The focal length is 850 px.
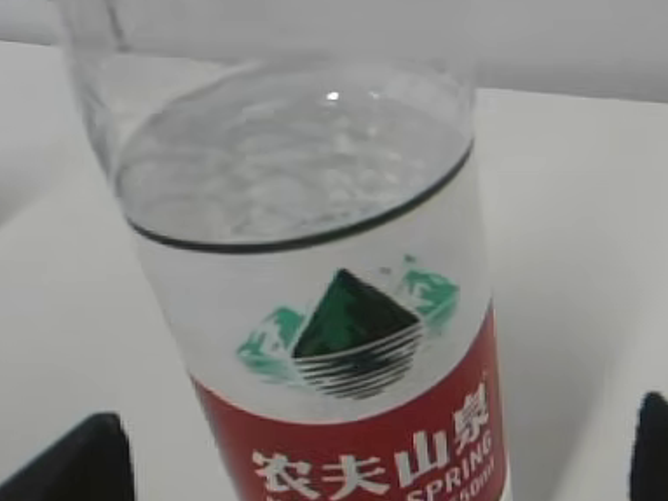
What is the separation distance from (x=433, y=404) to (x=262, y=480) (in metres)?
0.039

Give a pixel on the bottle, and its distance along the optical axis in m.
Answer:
[335, 344], 0.142 m

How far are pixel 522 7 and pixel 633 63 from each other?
60 millimetres

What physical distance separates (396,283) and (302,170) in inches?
0.99

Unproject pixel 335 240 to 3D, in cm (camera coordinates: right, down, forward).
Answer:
(0.0, -0.2, 13.2)

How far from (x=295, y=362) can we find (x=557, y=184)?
240mm

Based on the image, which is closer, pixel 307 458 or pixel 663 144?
pixel 307 458

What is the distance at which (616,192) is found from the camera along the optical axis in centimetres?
34.4

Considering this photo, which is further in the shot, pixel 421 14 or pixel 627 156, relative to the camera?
pixel 421 14

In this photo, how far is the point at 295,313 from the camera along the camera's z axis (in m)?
0.138

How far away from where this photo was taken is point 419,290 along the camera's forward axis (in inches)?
5.58

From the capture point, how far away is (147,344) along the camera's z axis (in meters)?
0.320

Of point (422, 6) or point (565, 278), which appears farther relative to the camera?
point (422, 6)

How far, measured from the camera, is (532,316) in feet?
0.962

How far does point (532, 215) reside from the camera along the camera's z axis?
34.2 cm

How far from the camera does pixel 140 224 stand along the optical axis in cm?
14.0

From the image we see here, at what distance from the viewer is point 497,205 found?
35.3 centimetres

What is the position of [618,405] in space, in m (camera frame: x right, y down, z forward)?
(0.086, 0.047, 0.254)
